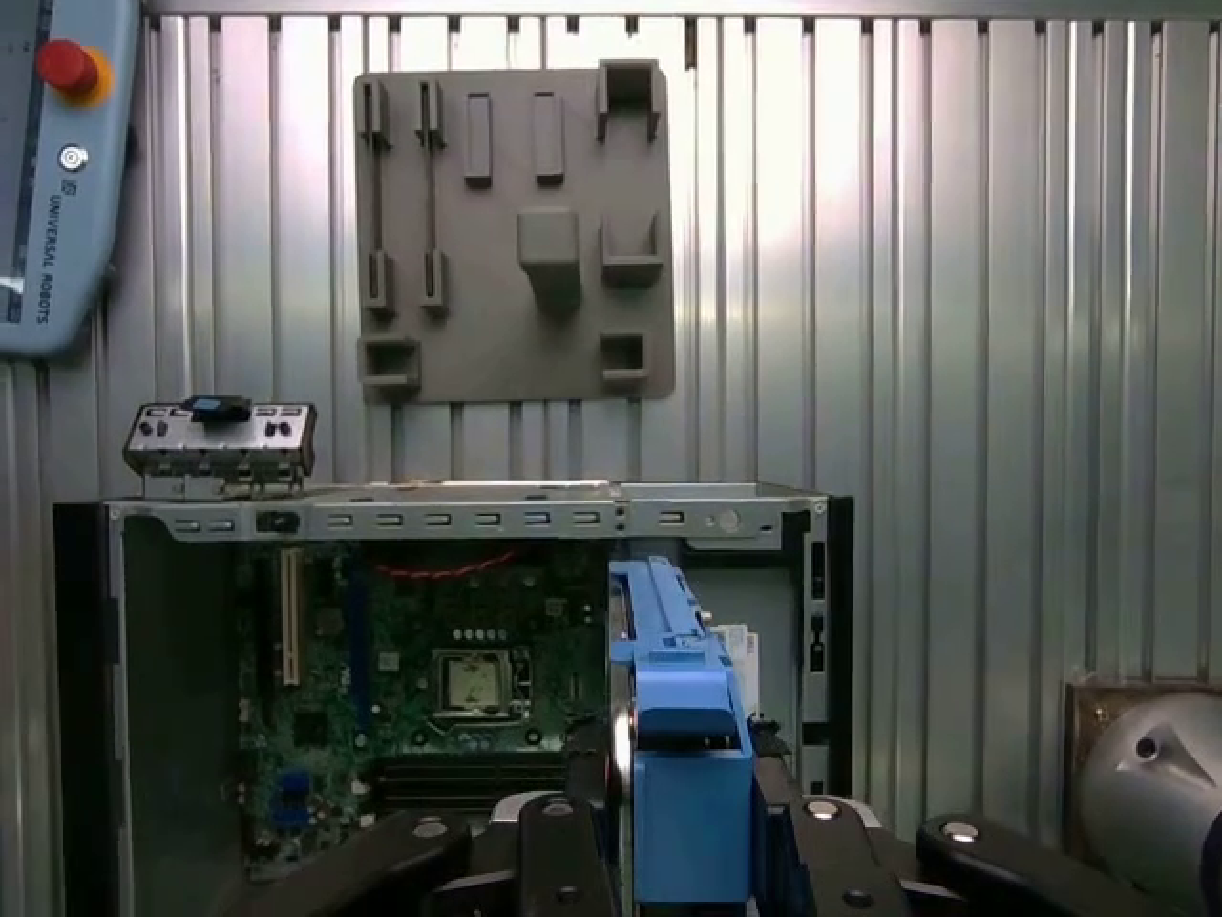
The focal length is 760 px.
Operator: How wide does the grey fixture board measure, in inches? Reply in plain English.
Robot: Looks like 7.9 in.
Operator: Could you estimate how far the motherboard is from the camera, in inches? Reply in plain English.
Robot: About 19.4 in.
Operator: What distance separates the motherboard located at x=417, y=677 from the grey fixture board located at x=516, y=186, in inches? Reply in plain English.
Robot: I get 12.9 in.
